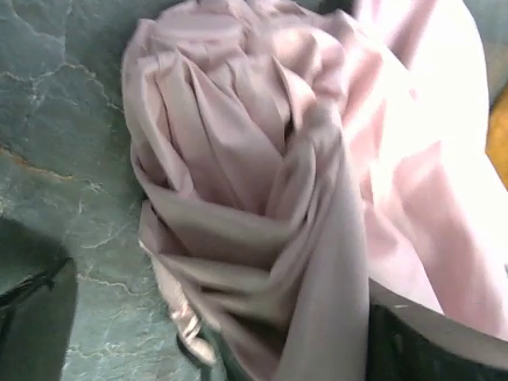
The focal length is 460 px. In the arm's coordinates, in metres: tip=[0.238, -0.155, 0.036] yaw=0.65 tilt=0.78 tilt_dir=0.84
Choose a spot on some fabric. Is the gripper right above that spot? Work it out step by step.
Fabric: at (277, 199)
Where the gripper would land: (135, 224)
Error right in the image ≈ 0.008 m
Error up in the image ≈ 0.040 m
Image right, in the arm's axes = (cos(yaw), sin(yaw)) = (cos(0.65), sin(0.65)) = (0.796, 0.605)
Image up, in the arm's axes = (-sin(yaw), cos(yaw)) = (-0.605, 0.796)
Move = error right · image right + error up · image up = 0.008 · (0.796, 0.605) + 0.040 · (-0.605, 0.796) = (-0.018, 0.037) m
Goal = tip + move = (0.238, -0.155) + (-0.018, 0.037) = (0.220, -0.118) m
Length of the move = √((-0.018)² + 0.037²) = 0.041 m
Lined up (within 0.02 m)? 0.041 ≥ 0.02, so no
